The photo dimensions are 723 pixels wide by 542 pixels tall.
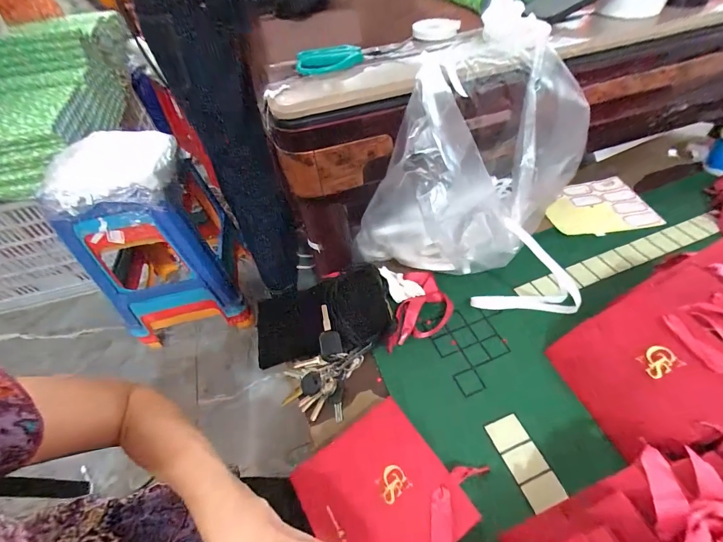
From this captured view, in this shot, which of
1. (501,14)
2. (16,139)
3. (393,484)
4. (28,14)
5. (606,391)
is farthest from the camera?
(28,14)

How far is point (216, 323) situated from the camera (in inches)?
43.34

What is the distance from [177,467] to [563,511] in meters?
0.34

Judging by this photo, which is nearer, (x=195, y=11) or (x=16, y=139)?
(x=195, y=11)

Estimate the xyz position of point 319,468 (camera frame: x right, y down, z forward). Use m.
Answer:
(-0.046, 0.215, 0.358)

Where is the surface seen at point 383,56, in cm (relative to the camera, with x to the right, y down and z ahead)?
(2.9, -27.8, 42.8)

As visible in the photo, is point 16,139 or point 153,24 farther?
point 16,139

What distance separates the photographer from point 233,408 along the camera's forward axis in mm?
901

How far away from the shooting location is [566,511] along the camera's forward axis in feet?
0.93

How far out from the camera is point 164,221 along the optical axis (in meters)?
0.79

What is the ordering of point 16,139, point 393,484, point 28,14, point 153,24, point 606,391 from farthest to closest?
point 28,14, point 16,139, point 153,24, point 606,391, point 393,484

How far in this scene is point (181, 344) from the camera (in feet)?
3.50

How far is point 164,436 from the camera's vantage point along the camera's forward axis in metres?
0.31

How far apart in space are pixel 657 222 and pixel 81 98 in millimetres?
1602

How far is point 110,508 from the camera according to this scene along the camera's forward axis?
368 mm

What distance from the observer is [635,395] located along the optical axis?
353mm

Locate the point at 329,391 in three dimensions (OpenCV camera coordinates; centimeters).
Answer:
(-4.0, 15.2, 41.4)

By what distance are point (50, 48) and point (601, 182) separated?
5.669ft

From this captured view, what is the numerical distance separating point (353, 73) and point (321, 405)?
0.42m

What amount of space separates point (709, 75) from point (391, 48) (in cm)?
49.0

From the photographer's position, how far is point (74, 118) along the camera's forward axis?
42.57 inches

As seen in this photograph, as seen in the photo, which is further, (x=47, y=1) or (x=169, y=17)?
(x=47, y=1)

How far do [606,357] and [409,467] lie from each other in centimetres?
25.7
